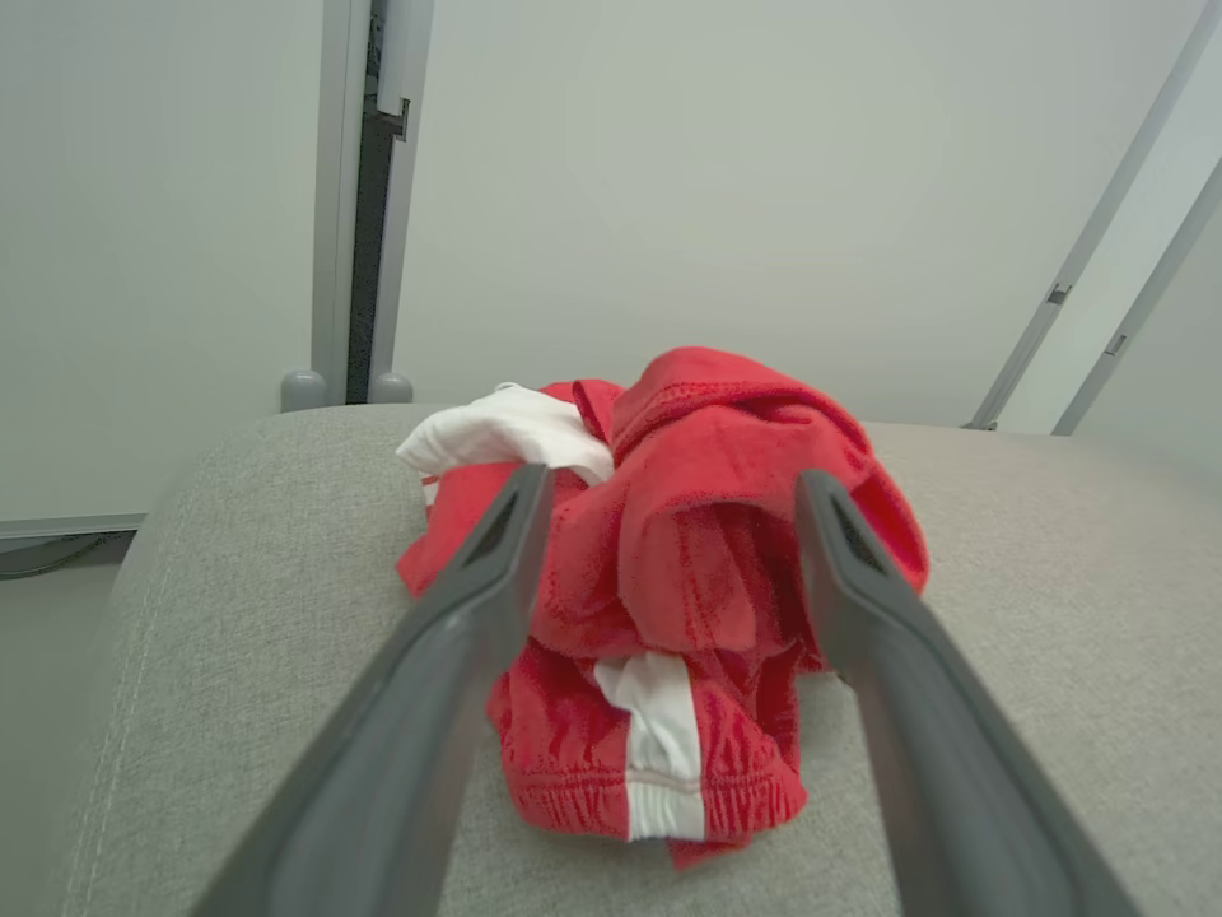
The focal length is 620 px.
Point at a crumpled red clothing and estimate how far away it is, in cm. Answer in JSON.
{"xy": [695, 562], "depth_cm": 13.4}
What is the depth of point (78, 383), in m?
0.510
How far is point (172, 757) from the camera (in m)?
0.190
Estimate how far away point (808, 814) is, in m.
0.201
